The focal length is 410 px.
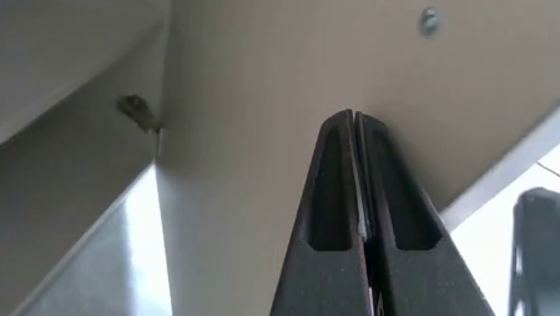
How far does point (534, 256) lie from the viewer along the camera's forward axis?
1.162ft

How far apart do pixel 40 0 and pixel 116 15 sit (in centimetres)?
6.7

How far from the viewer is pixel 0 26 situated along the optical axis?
373mm

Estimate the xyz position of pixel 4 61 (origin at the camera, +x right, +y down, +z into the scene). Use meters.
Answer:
(-0.223, -0.079, 0.352)

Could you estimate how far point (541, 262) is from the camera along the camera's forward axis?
1.153 feet

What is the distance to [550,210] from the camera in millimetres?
380

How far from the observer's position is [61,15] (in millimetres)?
411

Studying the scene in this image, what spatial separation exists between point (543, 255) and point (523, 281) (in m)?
0.03

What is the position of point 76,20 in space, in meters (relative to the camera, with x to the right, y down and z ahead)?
(-0.197, -0.135, 0.414)

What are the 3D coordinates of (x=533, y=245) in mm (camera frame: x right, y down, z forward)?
(241, 83, 360)

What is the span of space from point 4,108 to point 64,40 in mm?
97

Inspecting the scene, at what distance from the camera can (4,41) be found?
36.5 centimetres

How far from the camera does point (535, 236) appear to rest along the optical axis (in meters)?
0.36

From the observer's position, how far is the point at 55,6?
41.5 centimetres

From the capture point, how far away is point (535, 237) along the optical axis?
1.193ft
